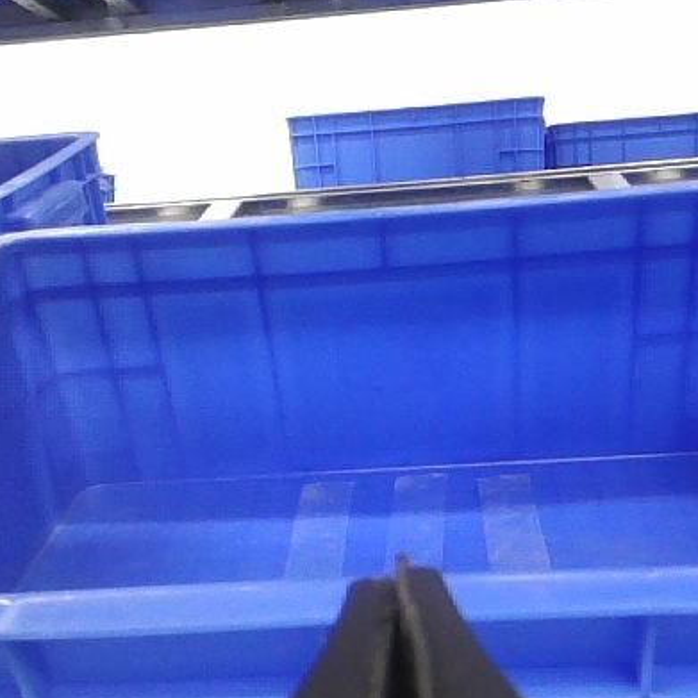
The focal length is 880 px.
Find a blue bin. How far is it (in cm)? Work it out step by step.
Location: (482, 138)
Endpoints: (292, 154), (543, 133)
Size in the image = sqrt((543 - 292)^2 + (154 - 133)^2) = 252 px
Real size: about 42.9 cm
Distance = focal length * real size / size in the image = 880 * 42.9 / 252 = 149.8 cm
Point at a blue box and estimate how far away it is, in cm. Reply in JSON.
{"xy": [648, 138], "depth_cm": 182.9}
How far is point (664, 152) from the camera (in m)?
1.838
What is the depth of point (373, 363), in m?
0.501
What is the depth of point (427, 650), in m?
0.091
